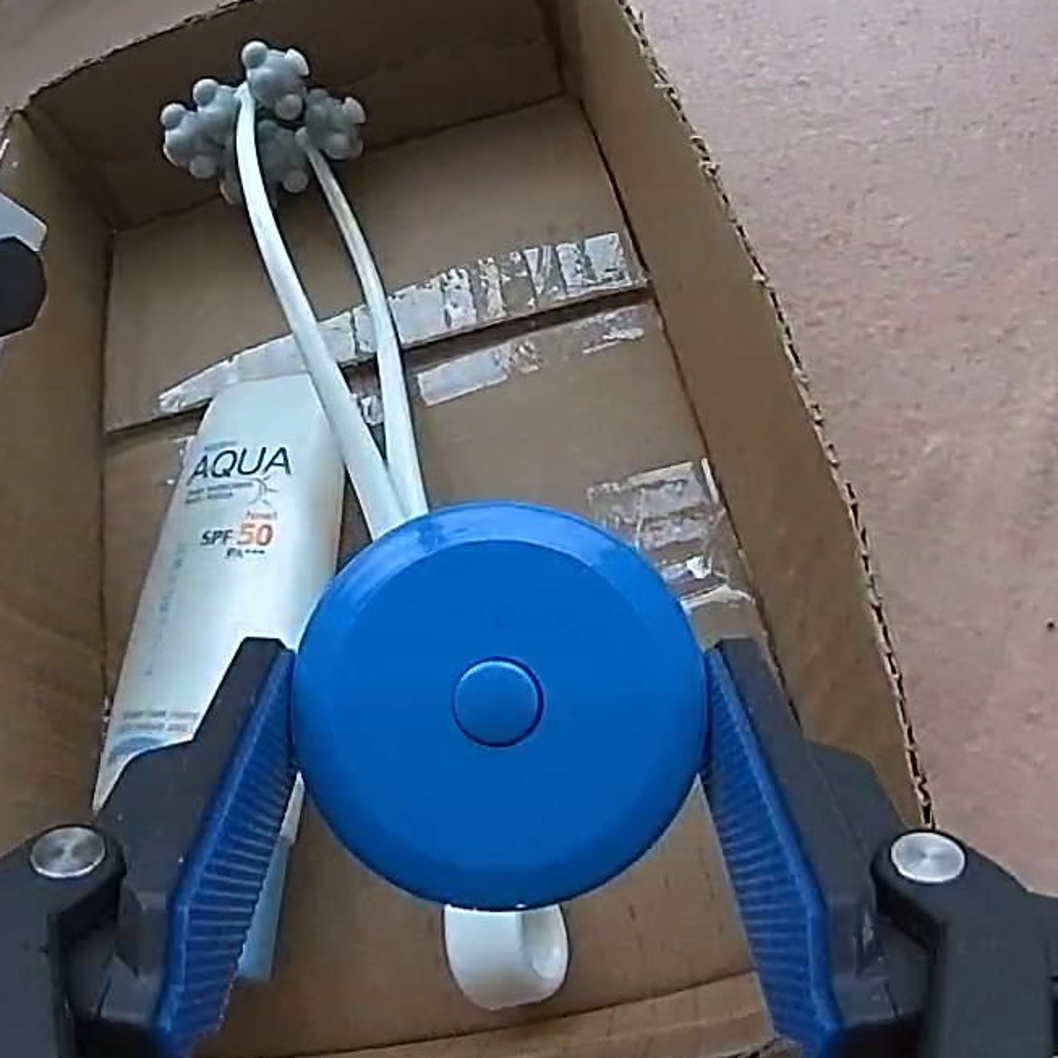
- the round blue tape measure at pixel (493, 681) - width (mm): 47
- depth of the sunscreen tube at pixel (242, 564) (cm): 20
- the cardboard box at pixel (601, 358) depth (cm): 25
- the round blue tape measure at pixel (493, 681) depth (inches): 4
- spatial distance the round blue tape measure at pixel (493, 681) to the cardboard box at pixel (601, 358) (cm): 15
